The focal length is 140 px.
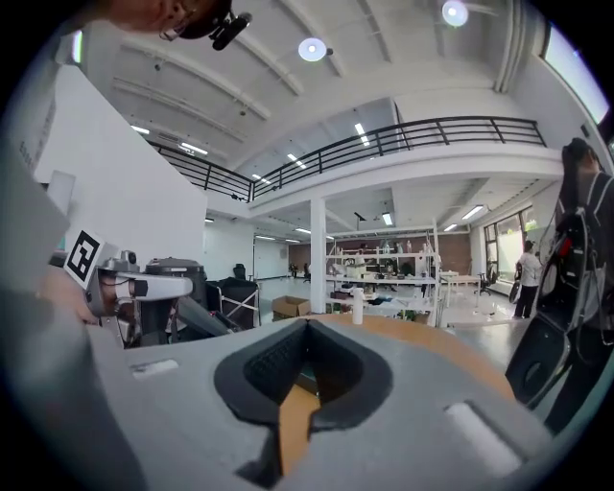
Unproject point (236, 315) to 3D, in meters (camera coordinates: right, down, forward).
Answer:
(-0.763, 0.745, 1.373)

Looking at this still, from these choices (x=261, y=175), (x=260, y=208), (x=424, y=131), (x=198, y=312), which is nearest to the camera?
(x=198, y=312)

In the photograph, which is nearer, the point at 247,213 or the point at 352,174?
the point at 352,174

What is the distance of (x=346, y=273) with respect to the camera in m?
2.707

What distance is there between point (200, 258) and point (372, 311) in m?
2.855

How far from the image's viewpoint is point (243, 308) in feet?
4.772

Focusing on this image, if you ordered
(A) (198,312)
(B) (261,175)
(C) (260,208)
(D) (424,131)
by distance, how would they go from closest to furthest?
(A) (198,312) < (D) (424,131) < (C) (260,208) < (B) (261,175)

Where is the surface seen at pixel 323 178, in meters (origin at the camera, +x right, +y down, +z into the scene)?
(0.315, -1.322, 2.714)

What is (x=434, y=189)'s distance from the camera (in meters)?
2.458

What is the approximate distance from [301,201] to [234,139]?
4727 mm

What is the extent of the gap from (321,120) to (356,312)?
4.632m

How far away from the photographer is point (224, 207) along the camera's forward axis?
3.628 m

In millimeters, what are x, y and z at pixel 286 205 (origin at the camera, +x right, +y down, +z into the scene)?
(-508, -940, 3332)

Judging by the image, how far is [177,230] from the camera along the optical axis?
1.478 m

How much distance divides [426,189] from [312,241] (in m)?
2.754

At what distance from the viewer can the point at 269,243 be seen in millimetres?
6077

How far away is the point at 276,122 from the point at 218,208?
3474 millimetres

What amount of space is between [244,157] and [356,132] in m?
4.372

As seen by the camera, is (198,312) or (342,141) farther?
(342,141)

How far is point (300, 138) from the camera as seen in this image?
5.039 metres

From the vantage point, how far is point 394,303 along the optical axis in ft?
7.115

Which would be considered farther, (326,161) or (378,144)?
(326,161)

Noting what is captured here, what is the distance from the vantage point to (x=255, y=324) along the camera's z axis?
1.577 meters
